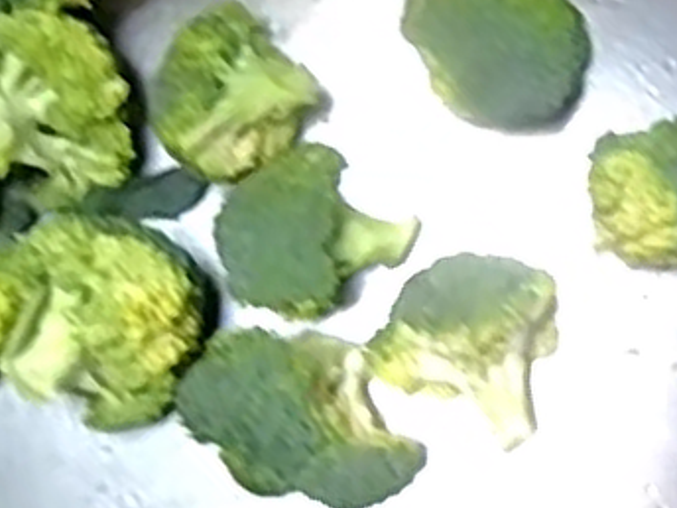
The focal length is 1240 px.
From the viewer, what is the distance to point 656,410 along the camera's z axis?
407 mm

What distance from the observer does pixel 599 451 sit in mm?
411

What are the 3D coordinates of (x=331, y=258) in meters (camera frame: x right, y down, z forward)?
(-0.001, 0.001, 0.396)

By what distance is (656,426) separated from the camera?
0.41 m

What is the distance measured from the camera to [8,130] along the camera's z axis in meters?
0.40

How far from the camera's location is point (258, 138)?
0.43 metres

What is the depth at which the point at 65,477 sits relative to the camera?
0.44m

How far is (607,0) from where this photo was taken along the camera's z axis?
0.42 metres

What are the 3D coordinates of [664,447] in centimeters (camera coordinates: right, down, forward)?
(10.8, 6.4, 40.5)

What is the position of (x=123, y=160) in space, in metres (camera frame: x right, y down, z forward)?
(-0.070, -0.032, 0.428)

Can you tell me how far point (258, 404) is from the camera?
14.87 inches

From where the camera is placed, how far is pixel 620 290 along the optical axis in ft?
1.35
